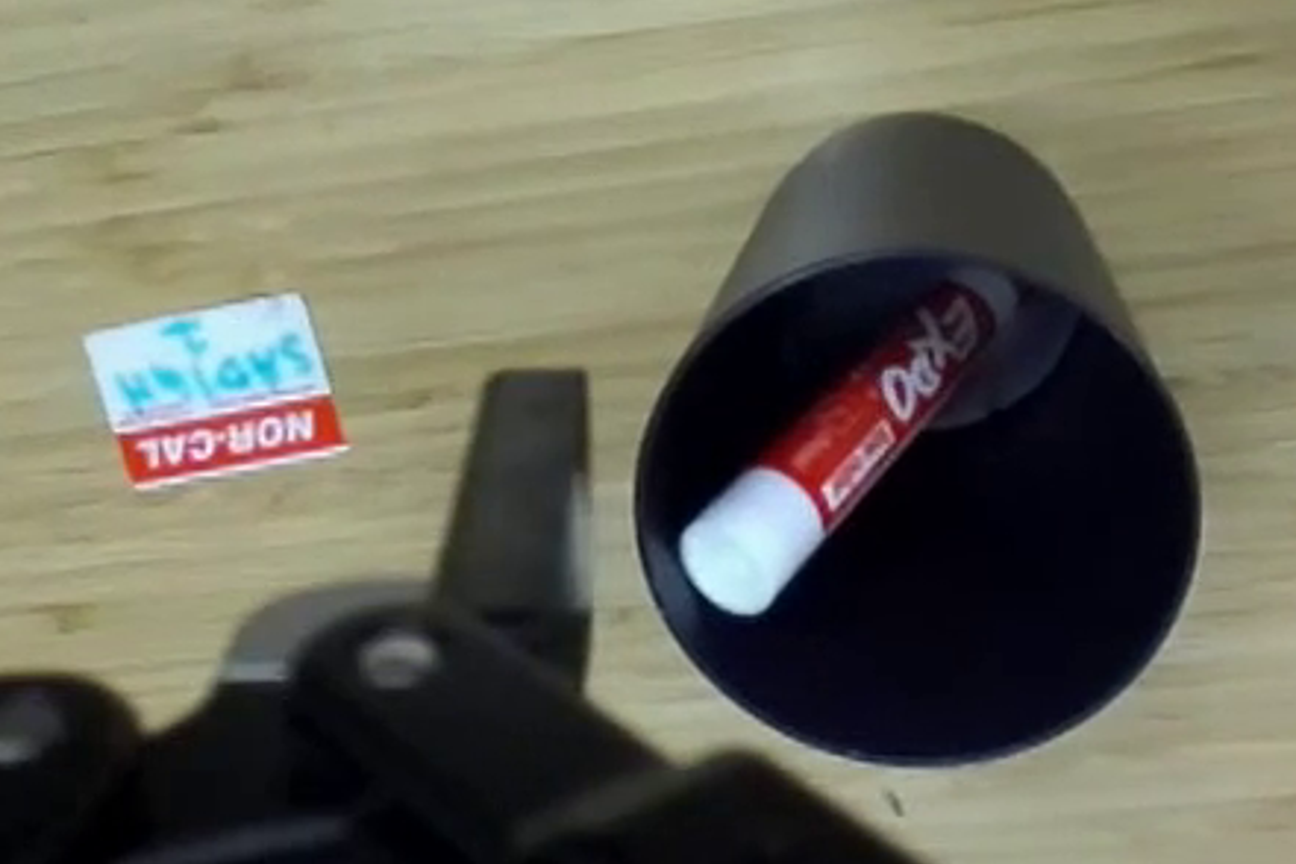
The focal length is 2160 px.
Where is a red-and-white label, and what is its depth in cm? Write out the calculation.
Location: (218, 395)
Opposite edges: (104, 414), (323, 370)
Apparent size = sqrt((323 - 104)^2 + (414 - 370)^2) = 223 px
Real size: about 5.0 cm
Distance = focal length * real size / apparent size = 2160 * 5.0 / 223 = 48.4 cm
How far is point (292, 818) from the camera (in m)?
0.112
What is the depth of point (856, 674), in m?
0.364
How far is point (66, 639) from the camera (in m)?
0.493
